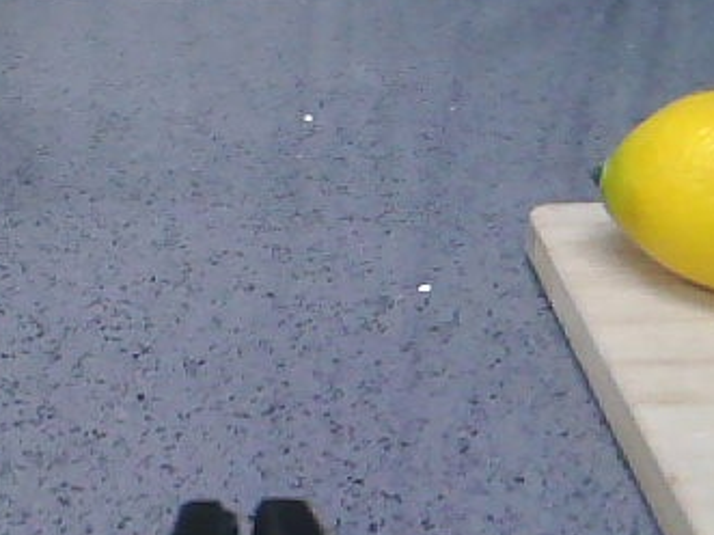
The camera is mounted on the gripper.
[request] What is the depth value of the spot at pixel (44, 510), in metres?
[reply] 0.289 metres or so.
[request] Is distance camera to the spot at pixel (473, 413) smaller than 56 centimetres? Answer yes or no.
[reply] yes
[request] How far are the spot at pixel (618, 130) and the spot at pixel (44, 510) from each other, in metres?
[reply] approx 0.336 metres
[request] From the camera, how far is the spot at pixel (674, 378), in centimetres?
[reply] Depth: 32.2 centimetres.
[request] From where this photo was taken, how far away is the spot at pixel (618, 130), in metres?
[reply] 0.517 metres, roughly.
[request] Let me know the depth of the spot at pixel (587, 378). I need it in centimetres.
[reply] Depth: 34.3 centimetres.
